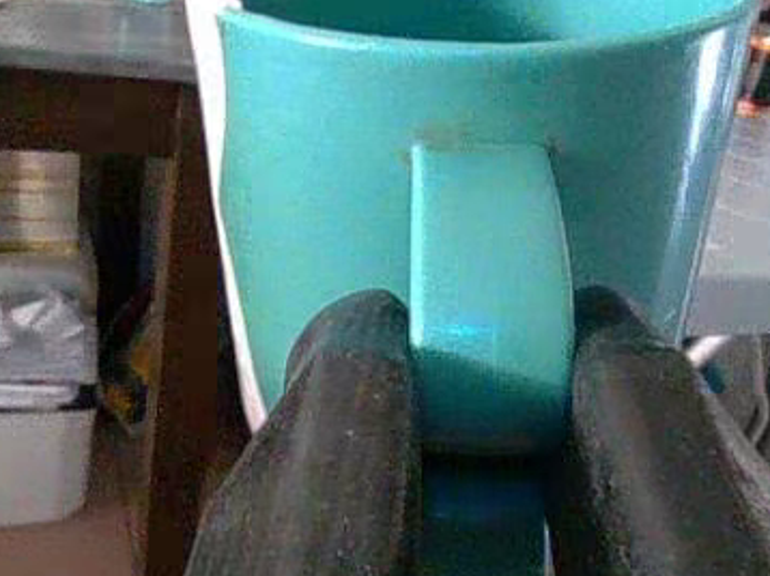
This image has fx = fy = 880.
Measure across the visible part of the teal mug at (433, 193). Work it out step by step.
Physical span ≈ 7.0 cm
Edges: (218, 193), (710, 193)
Apparent span = 710 − 218 = 492 px
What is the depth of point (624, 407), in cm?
7.0
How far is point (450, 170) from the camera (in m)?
0.09
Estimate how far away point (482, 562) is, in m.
0.09
